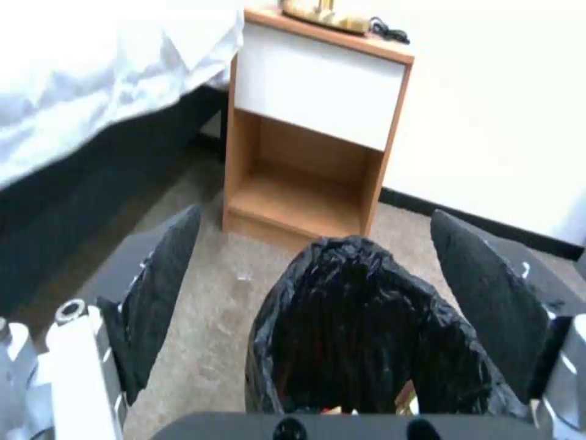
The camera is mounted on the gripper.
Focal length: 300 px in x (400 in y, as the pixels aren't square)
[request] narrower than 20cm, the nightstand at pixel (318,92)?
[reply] No.
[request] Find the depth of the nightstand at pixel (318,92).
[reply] ~65.9cm.
